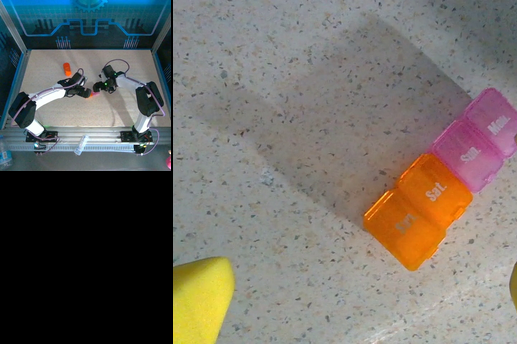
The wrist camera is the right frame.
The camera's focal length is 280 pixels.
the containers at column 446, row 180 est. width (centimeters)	3.8
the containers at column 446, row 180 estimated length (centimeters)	11.2
